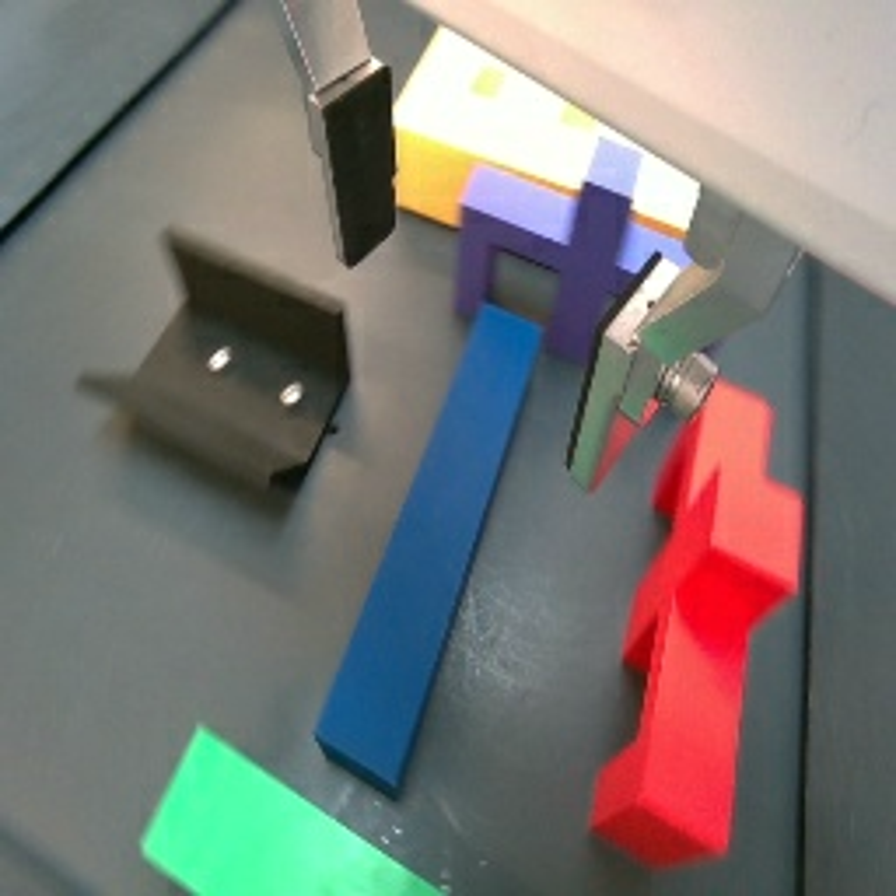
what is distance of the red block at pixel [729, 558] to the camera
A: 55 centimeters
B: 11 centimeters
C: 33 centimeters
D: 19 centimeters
D
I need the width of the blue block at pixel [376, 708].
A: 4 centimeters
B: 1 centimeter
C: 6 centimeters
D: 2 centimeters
A
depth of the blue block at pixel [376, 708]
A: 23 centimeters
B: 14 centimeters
A
